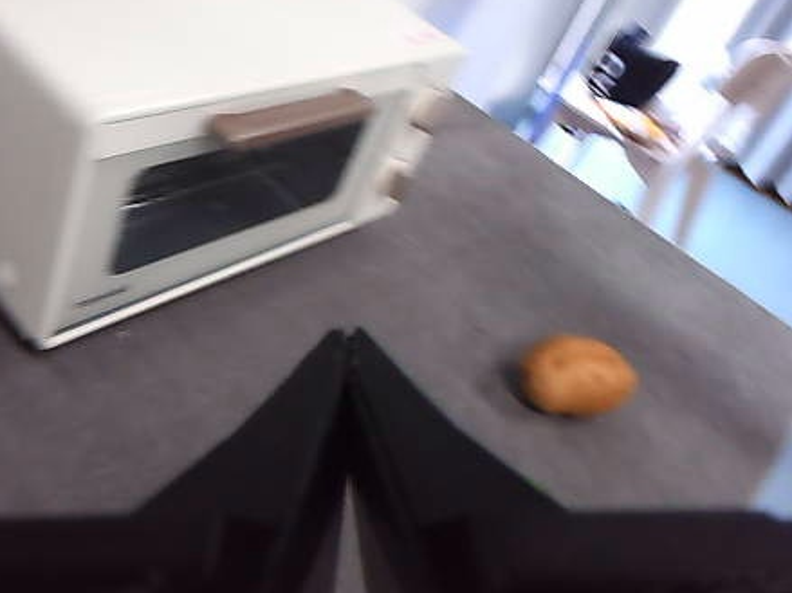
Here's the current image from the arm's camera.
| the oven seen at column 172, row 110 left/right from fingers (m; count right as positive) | -0.10 |
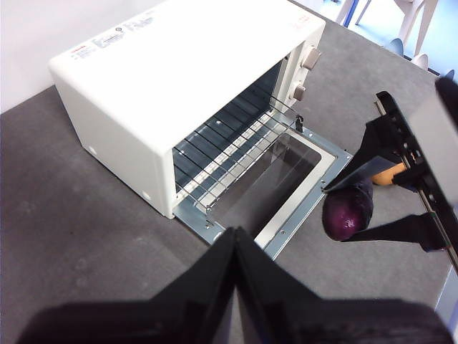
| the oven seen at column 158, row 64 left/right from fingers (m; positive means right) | -0.10 |
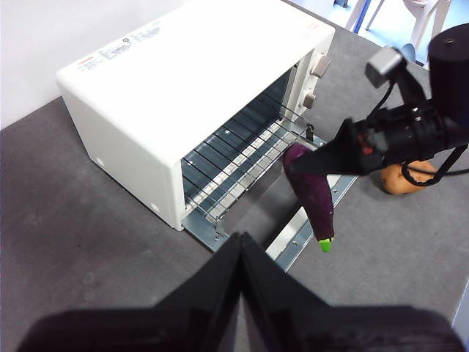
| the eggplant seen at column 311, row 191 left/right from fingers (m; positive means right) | +0.08 |
